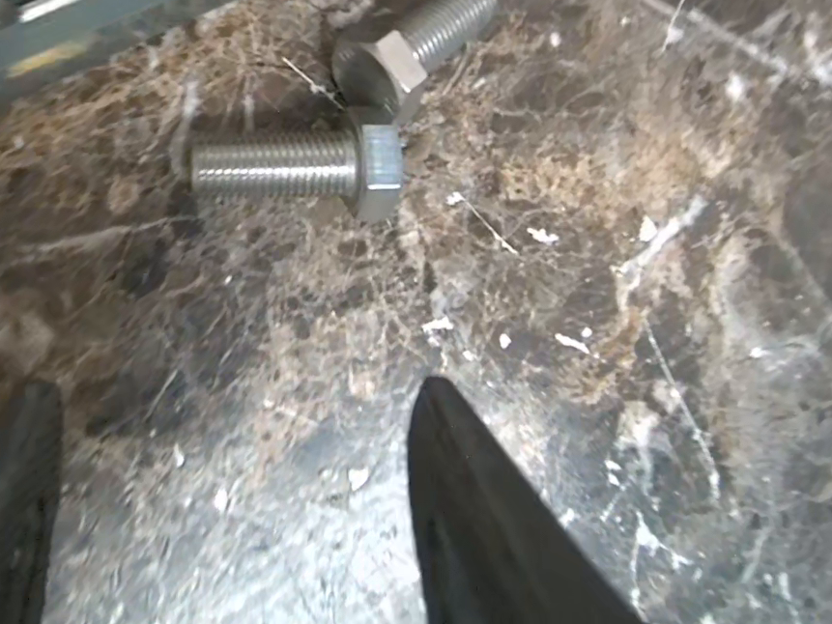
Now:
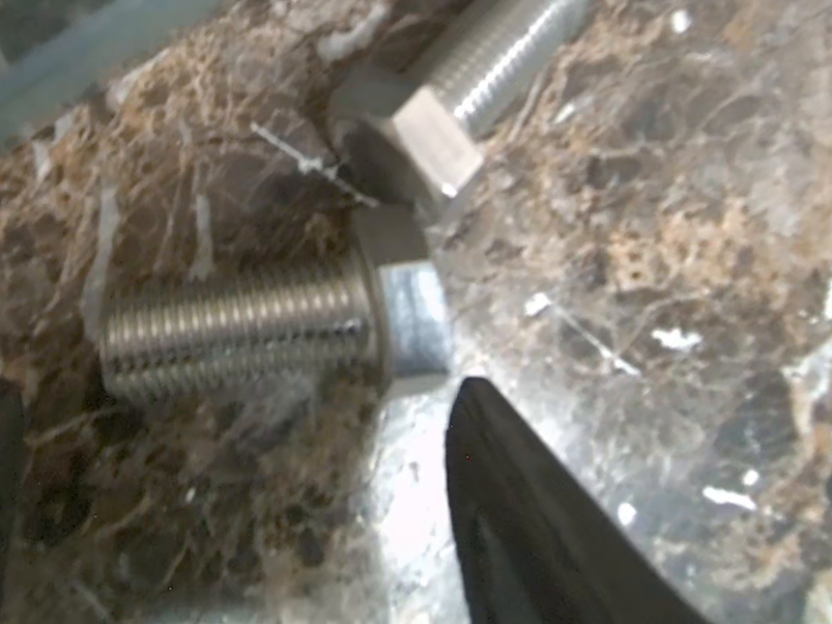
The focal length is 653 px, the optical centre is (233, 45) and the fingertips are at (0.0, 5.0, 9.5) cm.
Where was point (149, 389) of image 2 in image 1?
[219, 189]
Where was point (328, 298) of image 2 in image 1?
[331, 151]
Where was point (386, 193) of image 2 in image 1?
[366, 100]
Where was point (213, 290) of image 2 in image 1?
[261, 139]
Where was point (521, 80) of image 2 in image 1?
[455, 46]
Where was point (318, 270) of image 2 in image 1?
[326, 136]
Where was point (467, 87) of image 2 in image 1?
[421, 41]
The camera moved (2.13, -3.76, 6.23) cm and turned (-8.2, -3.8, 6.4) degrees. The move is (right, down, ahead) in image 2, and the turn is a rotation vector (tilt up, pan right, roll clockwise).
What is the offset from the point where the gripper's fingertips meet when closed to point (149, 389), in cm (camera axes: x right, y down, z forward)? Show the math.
In image 1: (219, 189)
Lens distortion: small
With the camera's turn undone = (219, 189) rotated by (8.2, 3.8, -6.4) degrees = (273, 92)
Shift in y = 92 − 389 = -297 px
Pixels from centre = 92 − 45 = 47 px
Depth = (focal length × move down − pixels from centre × move ahead) / shift = (653 × (-3.76) − 47 × 6.23) / (-297) = (-2455.28 − 292.81) / (-297) = -2748.09 / (-297) = 9.3 cm
Right of the camera ≈ -1.2 cm
Down from the camera ≈ 4.6 cm
Offset = (right, down, depth) − fingertips = (-1.2, 4.6, 9.3) − (0.0, 5.0, 9.5) = (-1.2, -0.4, -0.2) cm
Between the fingers? yes
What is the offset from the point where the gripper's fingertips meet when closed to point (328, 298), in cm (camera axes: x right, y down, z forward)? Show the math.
In image 1: (331, 151)
Lens distortion: small
With the camera's turn undone = (331, 151) rotated by (8.2, 3.8, -6.4) degrees = (380, 44)
Shift in y = 44 − 298 = -254 px
Pixels from centre = 44 − 45 = -1 px
Depth = (focal length × move down − pixels from centre × move ahead) / shift = (653 × (-3.76) − (-1) × 6.23) / (-254) = (-2455.28 − (-6.23)) / (-254) = -2449.05 / (-254) = 9.6 cm
Right of the camera ≈ 1.4 cm
Down from the camera ≈ 3.5 cm
Offset = (right, down, depth) − fingertips = (1.4, 3.5, 9.6) − (0.0, 5.0, 9.5) = (1.4, -1.5, 0.1) cm
Between the fingers? maybe
